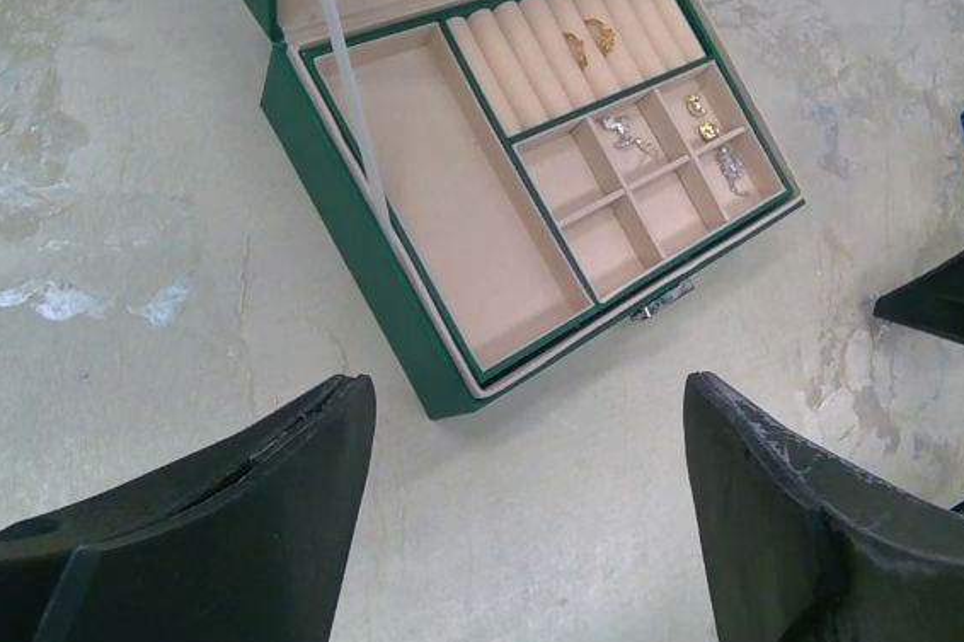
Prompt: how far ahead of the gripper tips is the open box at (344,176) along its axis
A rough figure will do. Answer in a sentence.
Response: Ignoring sideways offset, the open box at (344,176) is ahead of the fingertips along the gripper's pointing direction by 147 mm.

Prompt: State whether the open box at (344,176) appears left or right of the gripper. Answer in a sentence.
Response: Aligning the TCP with the open box at (344,176) requires a shift to the left.

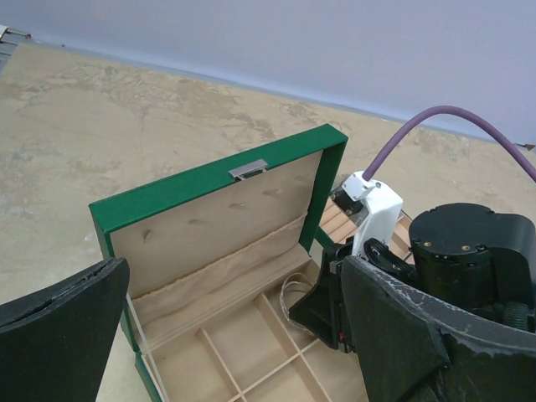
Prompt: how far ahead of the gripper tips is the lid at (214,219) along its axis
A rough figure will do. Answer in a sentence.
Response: Ignoring sideways offset, the lid at (214,219) is ahead of the fingertips along the gripper's pointing direction by 122 mm.

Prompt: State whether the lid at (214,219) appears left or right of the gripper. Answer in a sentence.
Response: Aligning the TCP with the lid at (214,219) requires a shift to the left.

